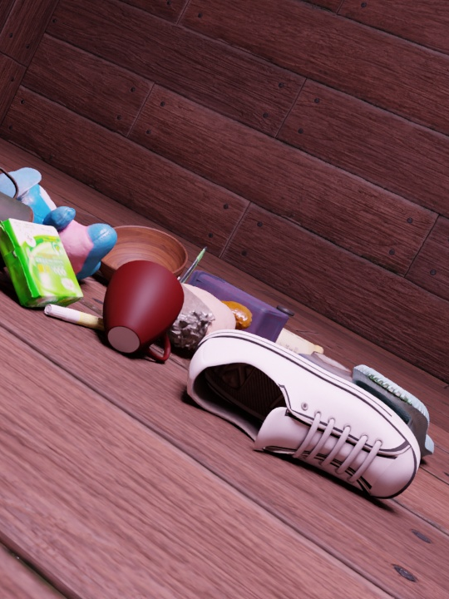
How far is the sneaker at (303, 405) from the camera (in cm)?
73.8
